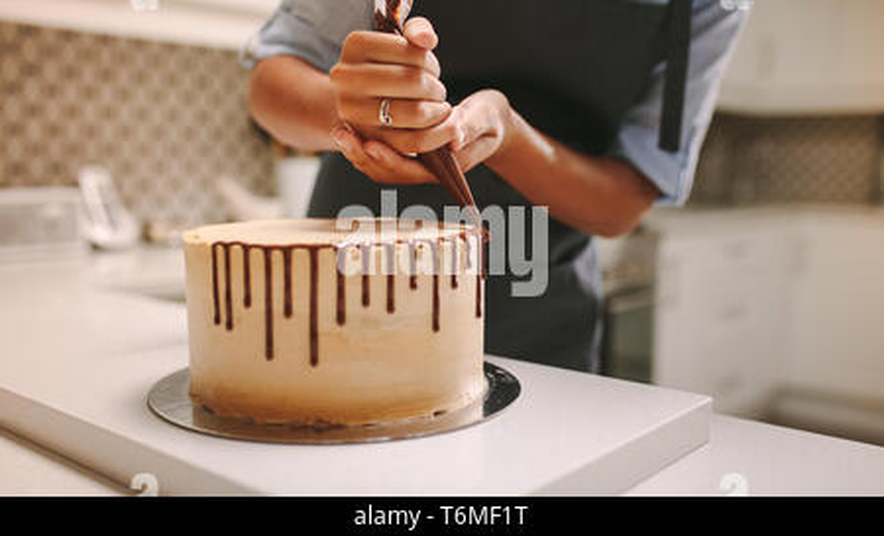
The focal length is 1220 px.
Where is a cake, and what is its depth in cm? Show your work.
Position in the image: (336, 321)
Edges: (191, 321), (482, 321)
Size in the image = 482 - 191 = 291 px
True size ≈ 20.0 cm
Distance = focal length · true size / size in the image = 1220 · 20.0 / 291 = 83.8 cm
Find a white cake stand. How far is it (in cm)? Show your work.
Position in the image: (250, 430)
Edges: (164, 419), (517, 395)
Size in the image = √((517 - 164)² + (419 - 395)²) = 354 px
True size ≈ 24.5 cm
Distance = focal length · true size / size in the image = 1220 · 24.5 / 354 = 84.4 cm
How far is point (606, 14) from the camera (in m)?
1.215
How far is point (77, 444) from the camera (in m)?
0.835
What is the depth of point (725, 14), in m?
1.199
